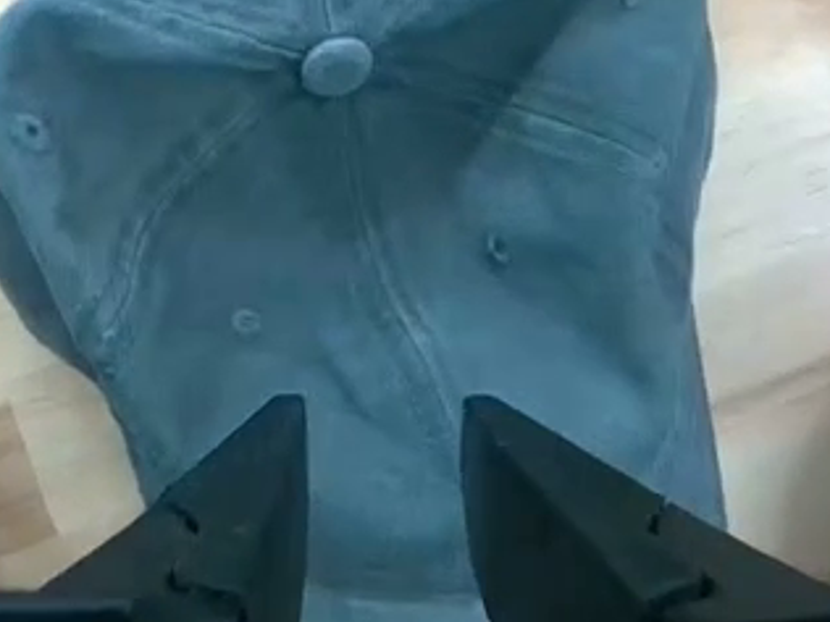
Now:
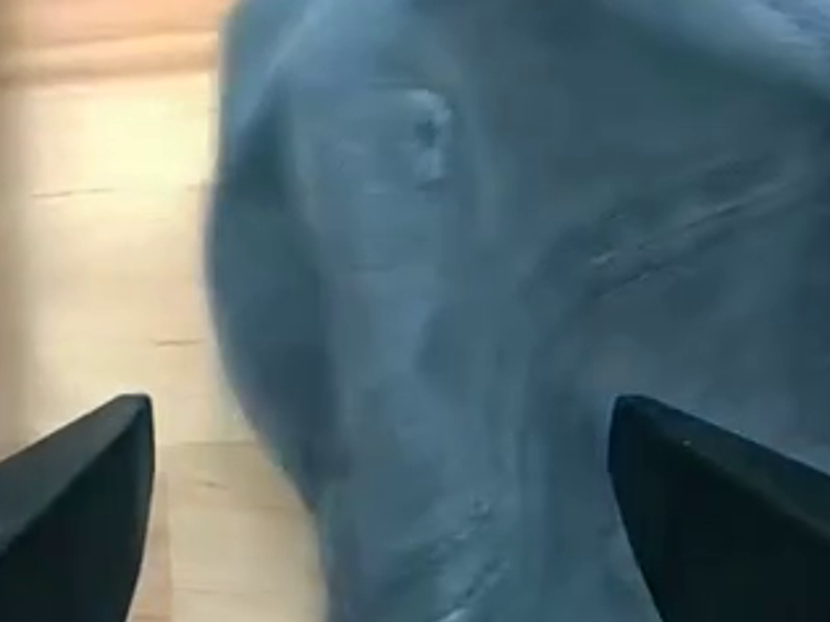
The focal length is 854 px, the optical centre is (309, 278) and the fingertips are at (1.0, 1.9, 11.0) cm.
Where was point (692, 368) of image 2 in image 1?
[253, 220]
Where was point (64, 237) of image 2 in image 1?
out of view
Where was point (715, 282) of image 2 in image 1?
[244, 170]
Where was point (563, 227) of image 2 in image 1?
[146, 166]
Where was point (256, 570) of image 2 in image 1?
[81, 444]
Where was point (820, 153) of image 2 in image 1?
[252, 90]
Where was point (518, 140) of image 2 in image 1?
[101, 129]
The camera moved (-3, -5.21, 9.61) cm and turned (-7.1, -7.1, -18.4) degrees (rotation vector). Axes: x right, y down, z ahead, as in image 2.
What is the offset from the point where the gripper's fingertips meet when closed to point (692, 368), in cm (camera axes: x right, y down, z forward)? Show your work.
In image 1: (253, 220)
Lens distortion: small
Corrected for the turn = (253, 220) rotated by (7.1, 7.1, 18.4) degrees = (396, 116)
Disparity in x = 396 - 692 = -296 px
Pixels from centre = 396 - 309 = 87 px
Depth = (focal length * move right - pixels from centre * move ahead) / disparity = (854 * (-3) - 87 * 9.61) / (-296) = (-2562 - 836.07) / (-296) = -3398.07 / (-296) = 11.5 cm
Right of the camera = (x - centre x) * depth / focal length = (692 - 309) * 11.5 / 854 = 5.2 cm
Down from the camera = (y - centre y) * depth / focal length = (368 - 278) * 11.5 / 854 = 1.2 cm
Offset = (right, down, depth) - fingertips = (5.2, 1.2, 11.5) - (1.0, 1.9, 11.0) = (4.2, -0.7, 0.5) cm
Is that point where the fingertips would close? maybe
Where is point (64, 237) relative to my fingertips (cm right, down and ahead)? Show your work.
In image 1: out of view, so can't triangulate
Depth ≈ 15.2 cm
Right of the camera = (x - centre x) * depth / focal length = (64 - 309) * 15.2 / 854 = -4.4 cm
Down from the camera = (y - centre y) * depth / focal length = (237 - 278) * 15.2 / 854 = -0.7 cm
Offset = (right, down, depth) - fingertips = (-4.4, -0.7, 15.2) - (1.0, 1.9, 11.0) = (-5.4, -2.6, 4.2) cm
Is that point where the fingertips would close? no
